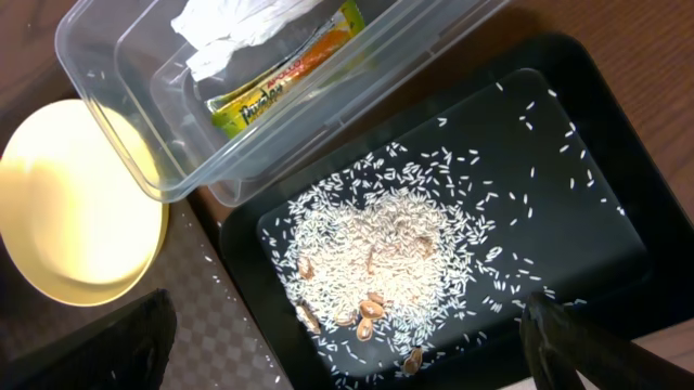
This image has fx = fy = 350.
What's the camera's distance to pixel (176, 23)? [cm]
Maybe 24.8 cm.
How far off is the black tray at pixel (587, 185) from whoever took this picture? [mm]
236 mm.
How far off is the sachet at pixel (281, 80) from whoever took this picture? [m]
Around 0.266 m.
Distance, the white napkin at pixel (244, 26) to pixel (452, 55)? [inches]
~6.1 in
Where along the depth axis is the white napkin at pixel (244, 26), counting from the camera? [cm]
Depth: 26.2 cm.
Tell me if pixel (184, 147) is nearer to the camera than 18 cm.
No
